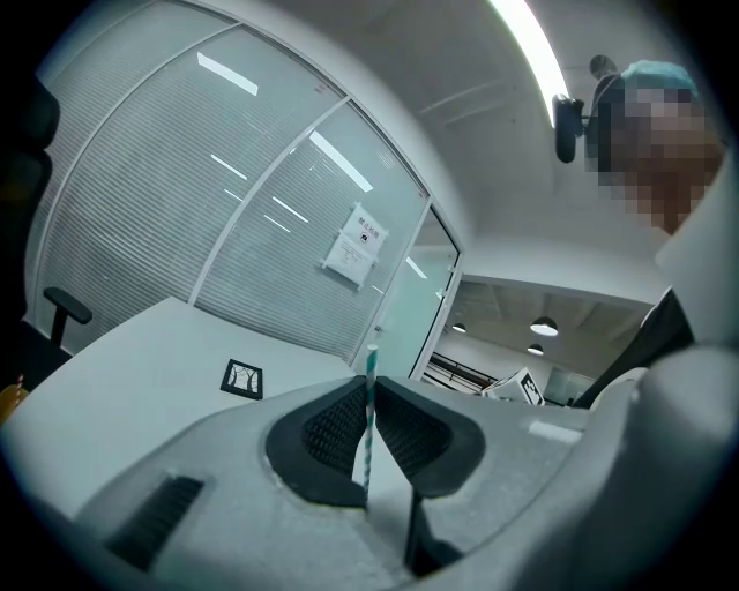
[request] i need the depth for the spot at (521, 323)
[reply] 413.0 centimetres
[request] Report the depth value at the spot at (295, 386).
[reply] 54.2 centimetres
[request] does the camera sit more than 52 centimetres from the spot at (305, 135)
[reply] yes
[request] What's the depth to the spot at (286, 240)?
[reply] 87.8 centimetres
